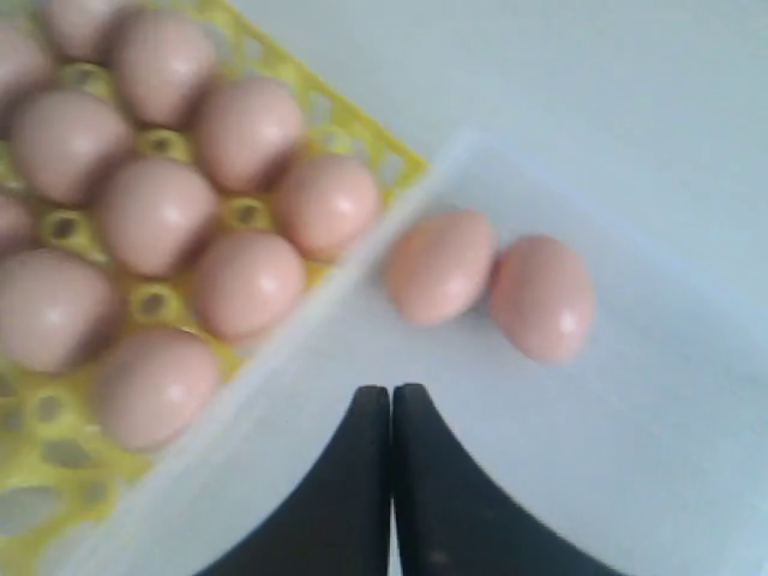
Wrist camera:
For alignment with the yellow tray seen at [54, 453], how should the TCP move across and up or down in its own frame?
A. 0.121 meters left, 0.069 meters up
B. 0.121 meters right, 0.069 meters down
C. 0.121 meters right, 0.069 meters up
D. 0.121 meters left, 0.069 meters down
D
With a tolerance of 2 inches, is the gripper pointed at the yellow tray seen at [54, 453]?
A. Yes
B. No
B
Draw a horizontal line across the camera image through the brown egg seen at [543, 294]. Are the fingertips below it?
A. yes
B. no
A
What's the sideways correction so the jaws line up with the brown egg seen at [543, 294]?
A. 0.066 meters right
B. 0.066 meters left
A
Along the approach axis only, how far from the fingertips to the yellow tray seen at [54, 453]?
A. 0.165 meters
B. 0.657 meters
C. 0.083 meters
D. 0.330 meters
C
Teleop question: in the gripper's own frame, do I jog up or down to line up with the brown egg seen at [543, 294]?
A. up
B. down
B
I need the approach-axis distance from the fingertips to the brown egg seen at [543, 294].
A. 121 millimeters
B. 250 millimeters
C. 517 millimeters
A
